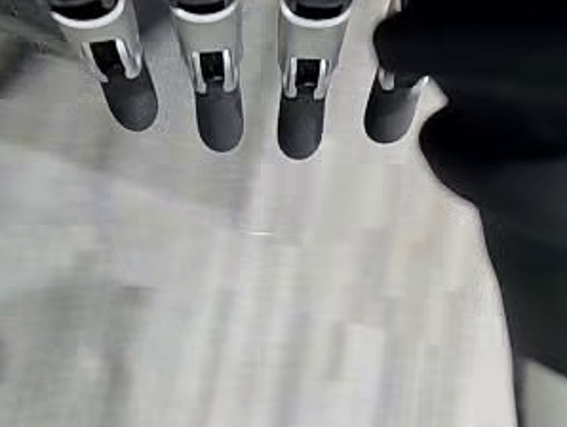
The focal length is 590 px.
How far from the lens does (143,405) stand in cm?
62.2

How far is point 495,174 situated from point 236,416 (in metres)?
0.664

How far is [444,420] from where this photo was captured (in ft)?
2.919

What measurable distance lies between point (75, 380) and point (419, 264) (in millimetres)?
505

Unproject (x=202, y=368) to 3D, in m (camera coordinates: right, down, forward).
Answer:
(-0.091, 0.174, 0.663)

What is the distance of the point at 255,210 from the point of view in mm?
713

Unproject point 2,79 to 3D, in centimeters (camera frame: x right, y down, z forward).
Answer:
(-26.1, -12.4, 55.4)

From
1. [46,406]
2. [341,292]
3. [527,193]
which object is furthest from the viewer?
[341,292]

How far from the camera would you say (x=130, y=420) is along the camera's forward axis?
0.613 meters

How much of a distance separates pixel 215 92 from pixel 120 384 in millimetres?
501

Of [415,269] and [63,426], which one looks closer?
[63,426]

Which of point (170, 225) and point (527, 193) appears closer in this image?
point (527, 193)

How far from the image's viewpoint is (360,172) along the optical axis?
2.669 feet

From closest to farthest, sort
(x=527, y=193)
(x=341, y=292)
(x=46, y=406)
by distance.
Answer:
(x=527, y=193) → (x=46, y=406) → (x=341, y=292)

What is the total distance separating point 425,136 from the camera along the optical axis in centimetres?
8.4

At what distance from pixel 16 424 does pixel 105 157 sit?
269 mm

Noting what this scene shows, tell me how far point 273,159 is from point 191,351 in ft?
0.817

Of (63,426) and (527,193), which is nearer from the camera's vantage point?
(527,193)

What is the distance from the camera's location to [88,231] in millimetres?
596

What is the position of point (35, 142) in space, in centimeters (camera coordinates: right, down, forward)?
(-23.8, -6.8, 56.9)

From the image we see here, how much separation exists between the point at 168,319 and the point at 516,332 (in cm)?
57.8

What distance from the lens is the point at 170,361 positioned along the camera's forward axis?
641 mm

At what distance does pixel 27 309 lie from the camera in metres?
0.558
